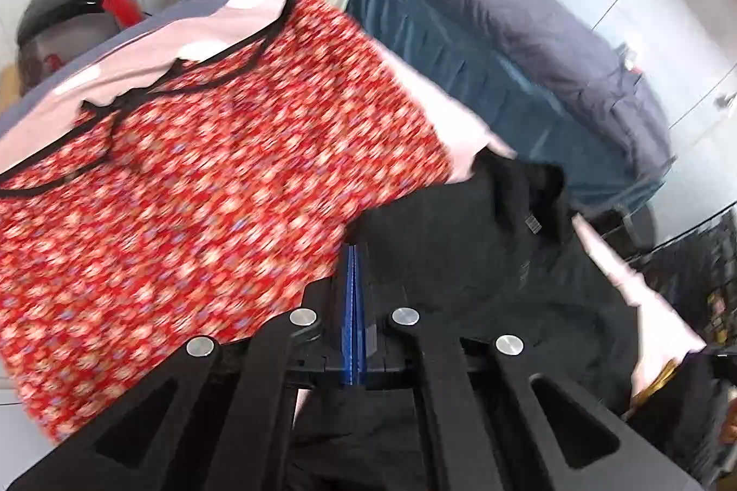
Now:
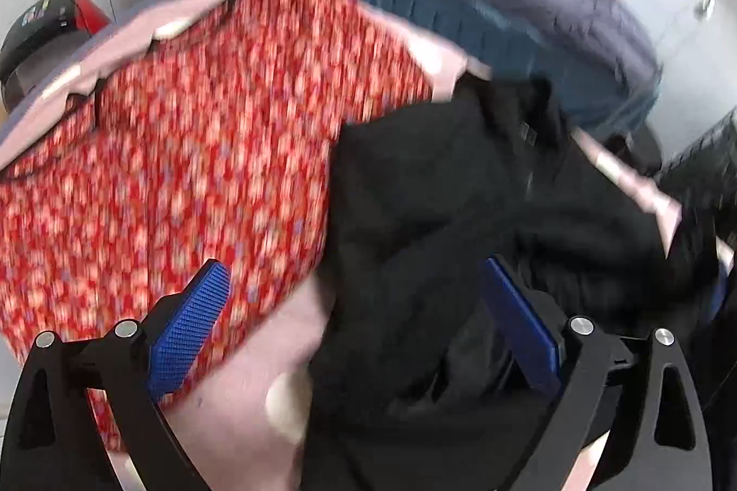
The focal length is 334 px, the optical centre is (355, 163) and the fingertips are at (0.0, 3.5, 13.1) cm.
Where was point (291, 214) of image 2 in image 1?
[296, 294]
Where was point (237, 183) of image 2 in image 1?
[248, 256]
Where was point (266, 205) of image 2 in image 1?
[273, 284]
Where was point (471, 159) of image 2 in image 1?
[475, 246]
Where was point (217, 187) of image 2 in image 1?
[227, 257]
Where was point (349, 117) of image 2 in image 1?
[366, 196]
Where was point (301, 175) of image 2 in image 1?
[311, 255]
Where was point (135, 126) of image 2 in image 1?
[149, 173]
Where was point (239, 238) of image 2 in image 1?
[243, 313]
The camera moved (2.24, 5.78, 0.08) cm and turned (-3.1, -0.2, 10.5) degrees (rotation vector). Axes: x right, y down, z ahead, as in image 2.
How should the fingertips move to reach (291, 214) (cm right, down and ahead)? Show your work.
Match in image 1: (296, 294)
Lens distortion: too large to triangulate
Estimated depth ~ 26.0 cm
Right of the camera = (x - centre x) * depth / focal length = (291 - 355) * 26.0 / 334 = -5.0 cm
Down from the camera = (y - centre y) * depth / focal length = (214 - 163) * 26.0 / 334 = 4.0 cm
From the fingertips = (right, down, depth) - fingertips = (-5.0, 4.0, 26.0) - (0.0, 3.5, 13.1) = (-5.0, 0.5, 12.9) cm
Between the fingers? no
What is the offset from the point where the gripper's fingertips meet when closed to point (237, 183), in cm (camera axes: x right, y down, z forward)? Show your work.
Match in image 1: (248, 256)
Lens distortion: too large to triangulate
Estimated depth ~ 25.2 cm
Right of the camera ~ -9.2 cm
Down from the camera ~ 1.5 cm
From the fingertips = (right, down, depth) - fingertips = (-9.2, 1.5, 25.2) - (0.0, 3.5, 13.1) = (-9.2, -2.0, 12.1) cm
Between the fingers? no
